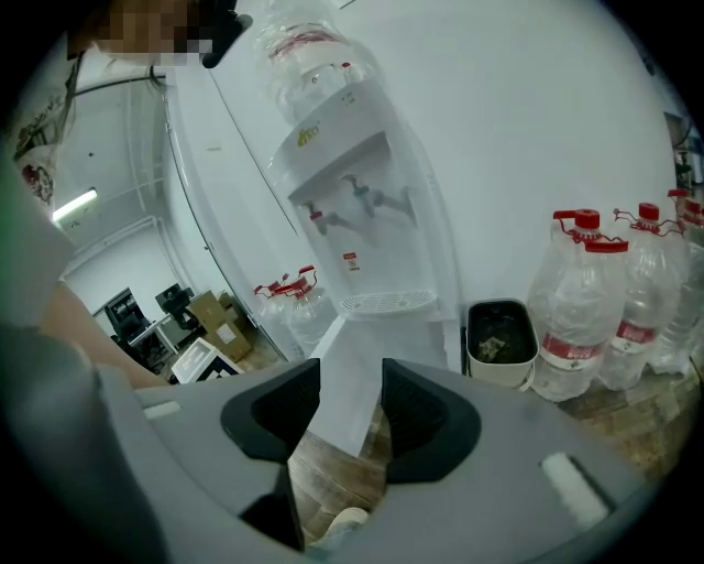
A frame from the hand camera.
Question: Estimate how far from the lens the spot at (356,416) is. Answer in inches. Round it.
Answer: 18 in

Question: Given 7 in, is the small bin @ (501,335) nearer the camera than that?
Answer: no

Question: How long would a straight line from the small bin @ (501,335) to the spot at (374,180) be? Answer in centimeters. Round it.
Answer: 58 cm

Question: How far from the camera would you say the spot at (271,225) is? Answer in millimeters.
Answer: 829 mm

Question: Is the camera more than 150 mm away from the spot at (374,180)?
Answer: yes

